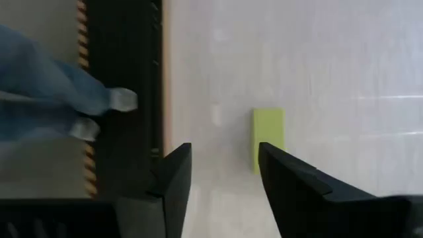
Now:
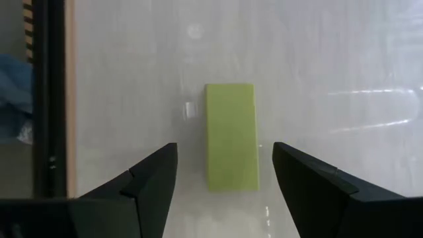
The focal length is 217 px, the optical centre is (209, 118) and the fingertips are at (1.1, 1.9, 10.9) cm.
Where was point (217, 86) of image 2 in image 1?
[260, 111]
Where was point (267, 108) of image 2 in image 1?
[291, 123]
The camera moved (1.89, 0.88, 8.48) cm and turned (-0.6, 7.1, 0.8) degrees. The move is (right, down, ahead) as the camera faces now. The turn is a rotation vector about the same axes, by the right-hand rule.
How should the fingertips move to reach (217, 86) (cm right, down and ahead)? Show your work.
In image 1: (260, 111)
Lens distortion: small
Corrected for the turn = (260, 111) rotated by (0.6, -7.1, -0.8) degrees = (232, 108)
Disparity in y = 108 - 86 = 22 px
Pixels from centre = 108 - 118 = -10 px
Depth = (focal length × move down - pixels from centre × move ahead) / disparity = (217 × 0.88 - (-10) × 8.48) / 22 = (190.96 - (-84.8)) / 22 = 275.76 / 22 = 12.5 cm
Right of the camera = (x - centre x) × depth / focal length = (217 - 209) × 12.5 / 217 = 0.5 cm
Down from the camera = (y - centre y) × depth / focal length = (86 - 118) × 12.5 / 217 = -1.8 cm
From the fingertips = (right, down, depth) - fingertips = (0.5, -1.8, 12.5) - (1.1, 1.9, 10.9) = (-0.6, -3.7, 1.6) cm
Between the fingers? no
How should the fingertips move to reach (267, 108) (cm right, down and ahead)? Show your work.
In image 1: (291, 123)
Lens distortion: small, but the parallax is too slight for a reliable depth
Estimated depth ≈ 14.1 cm
Right of the camera = (x - centre x) × depth / focal length = (267 - 209) × 14.1 / 217 = 3.8 cm
Down from the camera = (y - centre y) × depth / focal length = (108 - 118) × 14.1 / 217 = -0.6 cm
From the fingertips = (right, down, depth) - fingertips = (3.8, -0.6, 14.1) - (1.1, 1.9, 10.9) = (2.7, -2.5, 3.2) cm
Between the fingers? no
